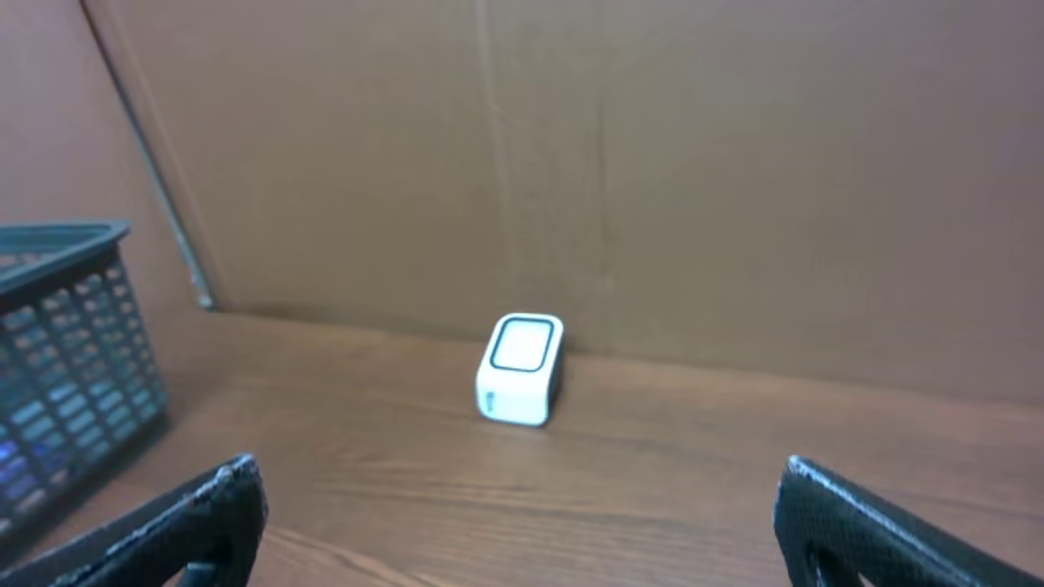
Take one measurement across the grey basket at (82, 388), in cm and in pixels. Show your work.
True span ~ 31.5 cm
Opposite edges: (83, 224), (83, 478)
Apparent span = 478 - 224 = 254 px
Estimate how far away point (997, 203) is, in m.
0.516
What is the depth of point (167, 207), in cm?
101.1
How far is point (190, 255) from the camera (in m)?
1.048
